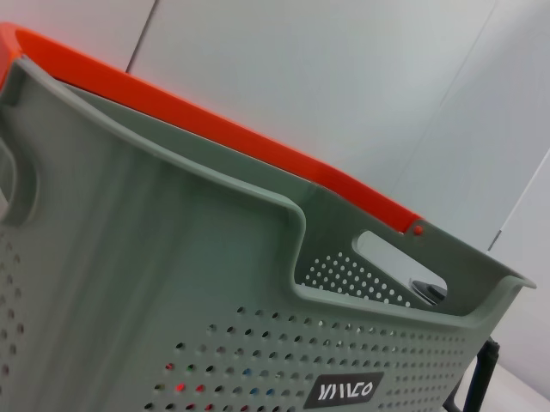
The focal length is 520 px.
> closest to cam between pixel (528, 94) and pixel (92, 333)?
pixel (92, 333)
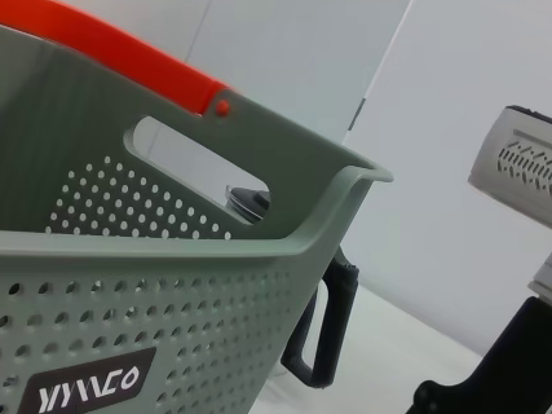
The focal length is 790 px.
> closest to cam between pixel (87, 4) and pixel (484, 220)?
pixel (87, 4)
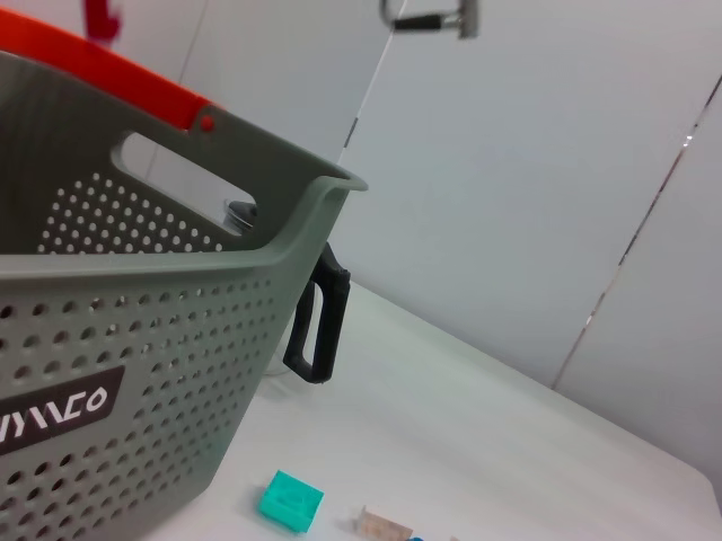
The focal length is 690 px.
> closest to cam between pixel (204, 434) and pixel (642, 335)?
pixel (204, 434)
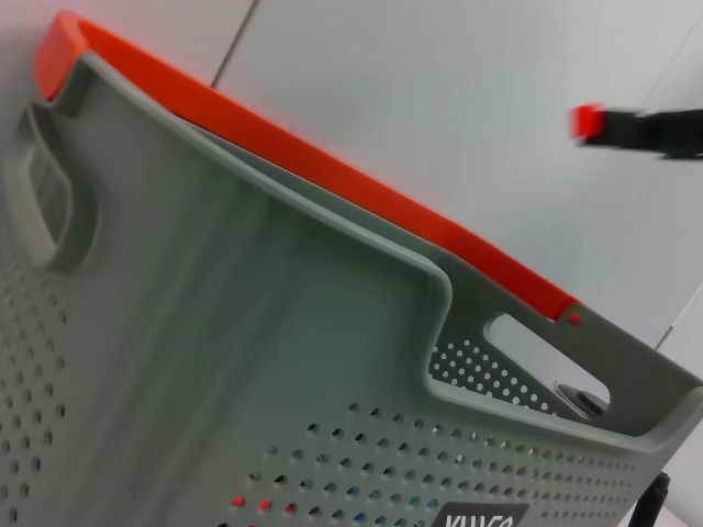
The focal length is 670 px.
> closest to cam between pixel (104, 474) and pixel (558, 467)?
pixel (104, 474)
